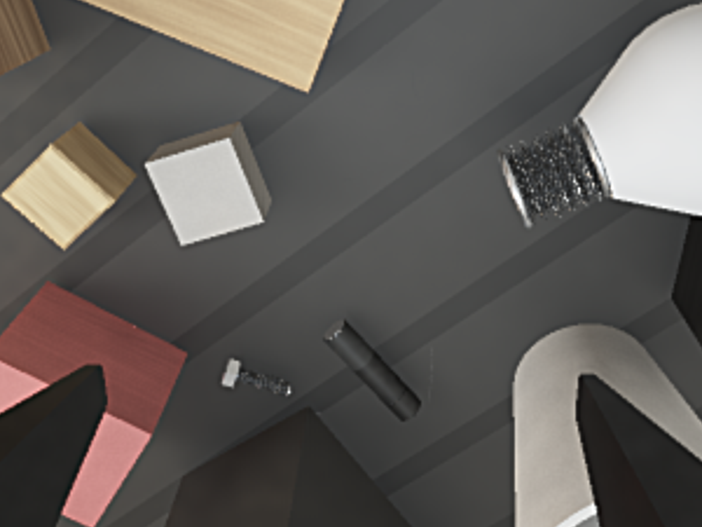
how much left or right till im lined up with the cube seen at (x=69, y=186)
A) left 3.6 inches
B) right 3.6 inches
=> A
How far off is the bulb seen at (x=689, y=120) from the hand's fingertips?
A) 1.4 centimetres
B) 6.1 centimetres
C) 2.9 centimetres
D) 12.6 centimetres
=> D
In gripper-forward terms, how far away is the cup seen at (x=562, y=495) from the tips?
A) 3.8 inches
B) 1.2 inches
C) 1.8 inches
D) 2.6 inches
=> D
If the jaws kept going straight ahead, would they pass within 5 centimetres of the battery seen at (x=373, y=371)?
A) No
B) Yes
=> A
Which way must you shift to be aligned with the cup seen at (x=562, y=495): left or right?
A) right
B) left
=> A
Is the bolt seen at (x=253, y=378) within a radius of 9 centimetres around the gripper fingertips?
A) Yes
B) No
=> B
